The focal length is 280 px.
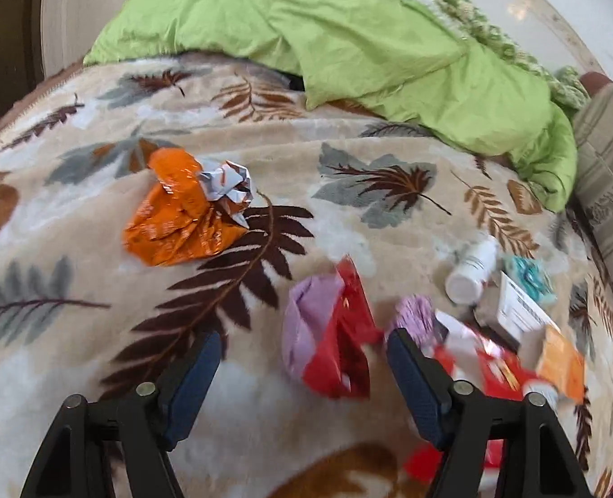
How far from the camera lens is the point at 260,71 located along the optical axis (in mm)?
360

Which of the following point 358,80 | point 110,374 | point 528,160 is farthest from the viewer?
point 528,160

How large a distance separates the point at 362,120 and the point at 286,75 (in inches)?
5.67

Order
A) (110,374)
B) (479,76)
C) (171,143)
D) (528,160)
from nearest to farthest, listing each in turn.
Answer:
(110,374)
(171,143)
(479,76)
(528,160)

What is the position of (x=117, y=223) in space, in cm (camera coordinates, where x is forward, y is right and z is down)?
(14.8, -12.1, -1.7)

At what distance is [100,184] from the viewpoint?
162mm

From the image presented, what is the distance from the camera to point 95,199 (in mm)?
149

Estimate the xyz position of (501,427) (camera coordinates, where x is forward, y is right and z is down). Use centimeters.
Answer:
(5.4, 5.8, 5.2)

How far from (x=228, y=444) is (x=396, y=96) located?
0.48 m

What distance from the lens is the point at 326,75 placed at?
1.049 feet

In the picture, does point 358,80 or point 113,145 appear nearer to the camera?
point 113,145

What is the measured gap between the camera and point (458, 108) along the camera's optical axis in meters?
0.40

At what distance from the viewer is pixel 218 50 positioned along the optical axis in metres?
0.32

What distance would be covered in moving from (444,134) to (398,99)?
0.342ft

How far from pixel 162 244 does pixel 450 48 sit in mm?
530

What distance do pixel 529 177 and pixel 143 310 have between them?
728mm

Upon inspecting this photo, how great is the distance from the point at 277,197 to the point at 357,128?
190mm

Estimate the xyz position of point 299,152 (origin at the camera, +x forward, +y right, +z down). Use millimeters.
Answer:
(248, -6, -91)

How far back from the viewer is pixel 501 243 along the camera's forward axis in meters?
0.27

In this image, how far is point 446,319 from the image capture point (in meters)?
0.16

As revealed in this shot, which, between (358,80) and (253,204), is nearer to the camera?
(253,204)

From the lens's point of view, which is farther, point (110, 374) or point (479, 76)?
point (479, 76)

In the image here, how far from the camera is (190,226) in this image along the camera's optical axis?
0.426 feet
